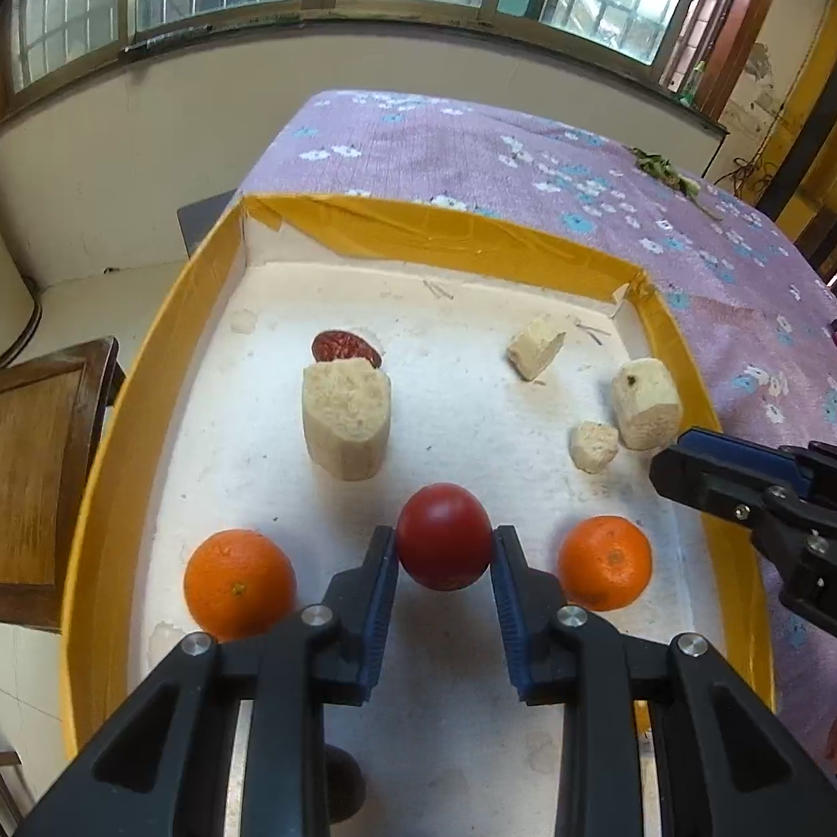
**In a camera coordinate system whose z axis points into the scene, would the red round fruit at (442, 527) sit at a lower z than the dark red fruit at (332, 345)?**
Yes.

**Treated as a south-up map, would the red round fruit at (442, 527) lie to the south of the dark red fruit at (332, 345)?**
No.

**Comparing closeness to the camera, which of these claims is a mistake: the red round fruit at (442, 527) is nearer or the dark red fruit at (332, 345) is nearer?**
The dark red fruit is nearer.

